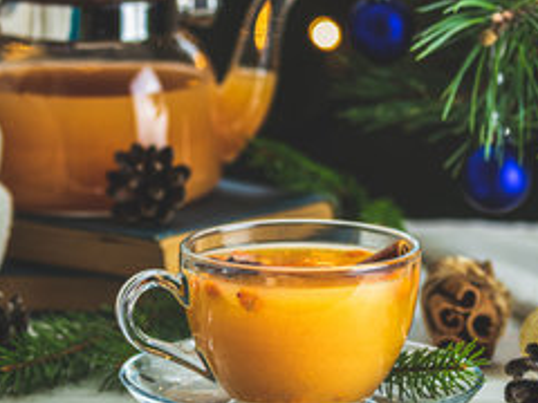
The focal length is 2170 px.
Out of the glass teapot seen at 106,21 and the glass cup of tea seen at 288,310, which is closer in?
the glass cup of tea

Could you estimate how far the spot at pixel 258,363 is from the camera? Don't use digits.
thirty-four inches

How far apart are the glass cup of tea seen at 288,310 and the glass teapot seen at 106,21 in real space, point to point? Don't use digits.
ten inches

Roughly how far is the spot at pixel 258,363 from the spot at pixel 117,186 in the actual scene? Don't use digits.
seven inches

Compute the depth of the spot at pixel 117,186 in camera coordinates. Don't use digits.
forty-one inches

How far off is the spot at pixel 25,1 from whoever took this picture? Don't use digits.
forty-two inches

what is distance of the spot at pixel 155,256 to the camera
Don't use digits.
forty inches

Distance from the spot at pixel 155,256 to the spot at pixel 25,1? Don't use digits.
six inches

